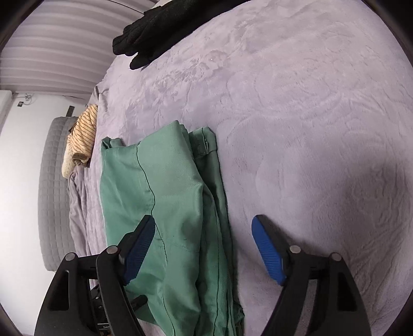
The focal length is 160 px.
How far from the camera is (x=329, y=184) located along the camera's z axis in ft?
0.244

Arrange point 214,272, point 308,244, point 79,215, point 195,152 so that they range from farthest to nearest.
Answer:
point 79,215, point 195,152, point 214,272, point 308,244

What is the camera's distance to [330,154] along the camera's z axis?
7.4 cm

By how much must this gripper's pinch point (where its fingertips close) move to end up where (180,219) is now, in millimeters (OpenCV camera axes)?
(-21, 2, 7)

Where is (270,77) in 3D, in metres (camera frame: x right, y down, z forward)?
(0.057, -0.082, 0.104)

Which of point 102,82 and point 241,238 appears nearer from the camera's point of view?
point 241,238

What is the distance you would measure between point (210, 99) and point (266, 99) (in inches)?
2.61

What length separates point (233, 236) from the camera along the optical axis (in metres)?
0.130

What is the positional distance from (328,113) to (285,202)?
2.68 inches

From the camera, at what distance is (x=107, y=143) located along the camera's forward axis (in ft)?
0.984

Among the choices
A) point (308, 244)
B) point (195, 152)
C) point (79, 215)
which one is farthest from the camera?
point (79, 215)

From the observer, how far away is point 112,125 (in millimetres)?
449

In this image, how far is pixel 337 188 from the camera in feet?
0.229

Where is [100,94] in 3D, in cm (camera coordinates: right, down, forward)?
(-59.9, -48.7, 70.7)

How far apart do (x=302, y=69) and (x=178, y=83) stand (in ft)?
0.542

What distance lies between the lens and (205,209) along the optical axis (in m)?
0.131

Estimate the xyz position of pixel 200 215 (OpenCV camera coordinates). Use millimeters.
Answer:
(-1, 32, 125)

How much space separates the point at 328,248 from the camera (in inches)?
2.72

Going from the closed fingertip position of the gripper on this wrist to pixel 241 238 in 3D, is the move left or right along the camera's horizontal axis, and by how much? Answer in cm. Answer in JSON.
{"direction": "right", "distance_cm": 3.2}

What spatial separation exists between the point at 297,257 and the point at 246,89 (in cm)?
13.4

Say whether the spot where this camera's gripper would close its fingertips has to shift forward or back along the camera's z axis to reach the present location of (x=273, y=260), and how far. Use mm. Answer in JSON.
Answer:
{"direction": "back", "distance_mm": 61}

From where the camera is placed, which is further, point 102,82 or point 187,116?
point 102,82

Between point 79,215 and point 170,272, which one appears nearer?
point 170,272

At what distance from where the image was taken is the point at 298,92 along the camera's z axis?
8.8cm

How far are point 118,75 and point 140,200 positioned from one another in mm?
684

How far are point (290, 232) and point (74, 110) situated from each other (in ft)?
8.381

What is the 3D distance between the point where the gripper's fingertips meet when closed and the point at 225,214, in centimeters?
2.0
